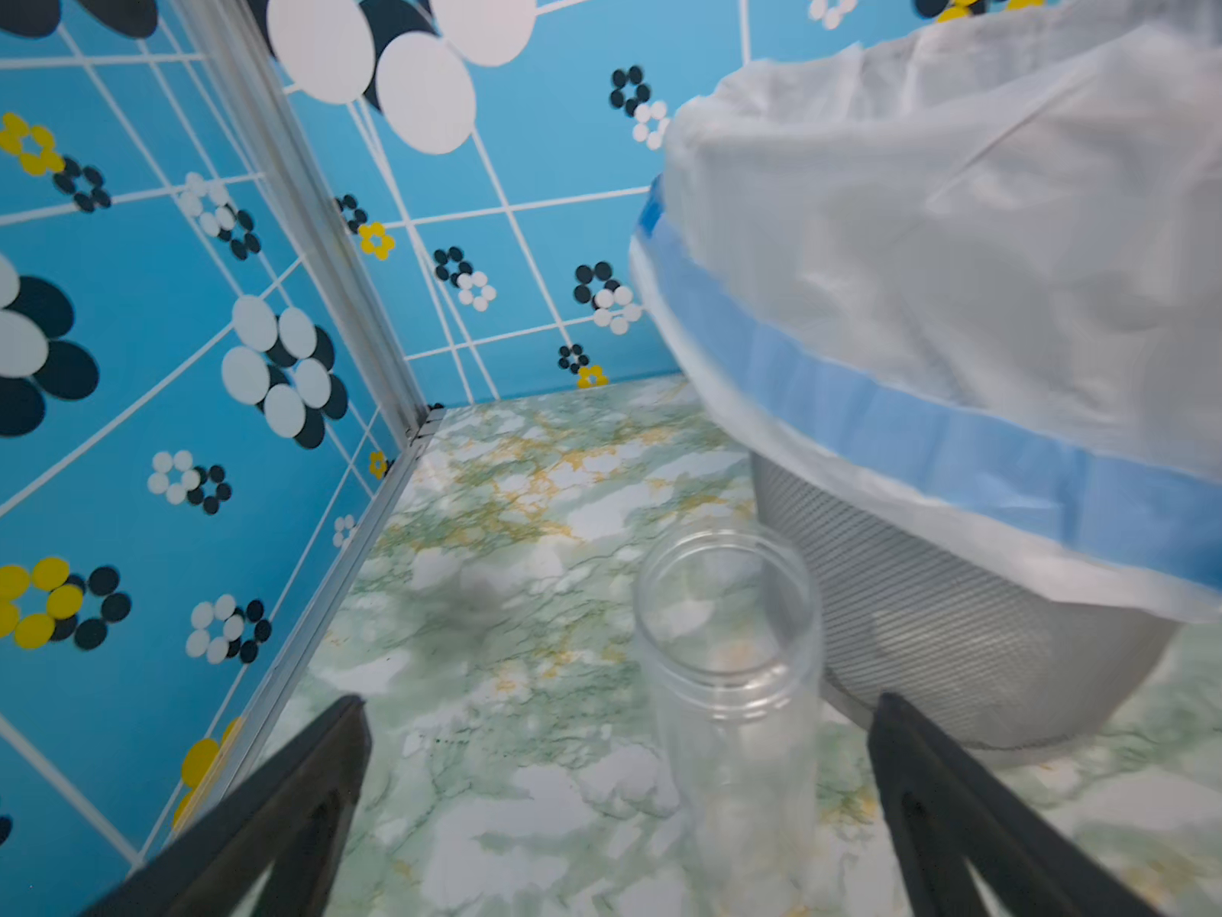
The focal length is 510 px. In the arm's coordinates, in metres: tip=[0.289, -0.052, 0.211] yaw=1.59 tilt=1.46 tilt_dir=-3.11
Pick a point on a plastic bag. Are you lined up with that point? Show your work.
Plastic bag: pixel (973, 253)
Going straight down, the gripper lands: below the image
Error right in the image ≈ 0.087 m
Error up in the image ≈ 0.057 m
Image right, in the arm's axes = (cos(yaw), sin(yaw)) = (cos(1.59), sin(1.59)) = (-0.019, 1.000)
Image up, in the arm's axes = (-sin(yaw), cos(yaw)) = (-1.000, -0.019)
Move = error right · image right + error up · image up = 0.087 · (-0.019, 1.000) + 0.057 · (-1.000, -0.019) = (-0.059, 0.086) m
Goal = tip + move = (0.289, -0.052) + (-0.059, 0.086) = (0.230, 0.034) m
Distance to move = √((-0.059)² + 0.086²) = 0.104 m
Lined up (within 0.02 m)? 0.104 ≥ 0.02, so no
